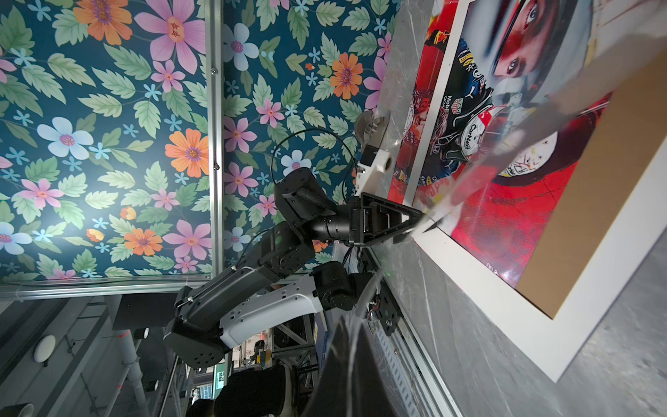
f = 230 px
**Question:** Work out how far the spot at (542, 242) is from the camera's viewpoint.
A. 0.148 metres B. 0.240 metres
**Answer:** B

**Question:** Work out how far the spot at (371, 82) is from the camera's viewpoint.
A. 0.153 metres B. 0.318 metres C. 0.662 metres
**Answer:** C

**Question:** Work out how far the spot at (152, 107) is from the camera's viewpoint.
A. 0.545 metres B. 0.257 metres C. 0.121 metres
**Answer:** A

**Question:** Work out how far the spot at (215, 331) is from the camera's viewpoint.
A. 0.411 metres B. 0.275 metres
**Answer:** A

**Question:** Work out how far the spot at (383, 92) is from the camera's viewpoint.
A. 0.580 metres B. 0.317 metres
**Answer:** A

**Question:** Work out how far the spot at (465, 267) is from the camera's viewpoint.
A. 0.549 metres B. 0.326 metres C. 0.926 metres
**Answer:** B

